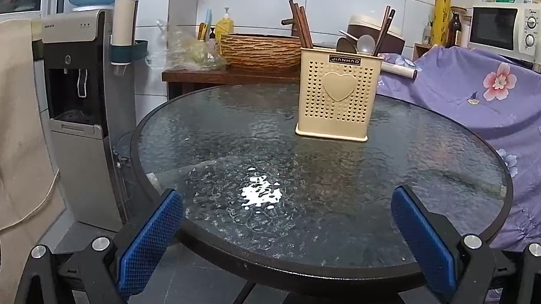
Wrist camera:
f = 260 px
<question>When the basket located at (339, 83) is moved over to the purple flowered cloth located at (488, 101), does it end up farther from the camera or closer to it?</question>
<answer>farther</answer>
<question>For the basket located at (339, 83) to reach the location of the microwave located at (497, 26), what distances along the camera's left/right, up/down and forward/back are needed? [centimeters]</question>
<answer>84.8 right, 33.9 up, 40.2 forward</answer>
<question>Which direction, right or left, gets the basket located at (339, 83) over to the purple flowered cloth located at (488, 101)?</question>
<answer>right</answer>
<question>The basket located at (339, 83) narrower than 30 centimetres?</question>
<answer>yes</answer>
<question>With respect to the picture, does the purple flowered cloth located at (488, 101) head down or up to reach the microwave located at (497, 26)?</question>
<answer>up</answer>
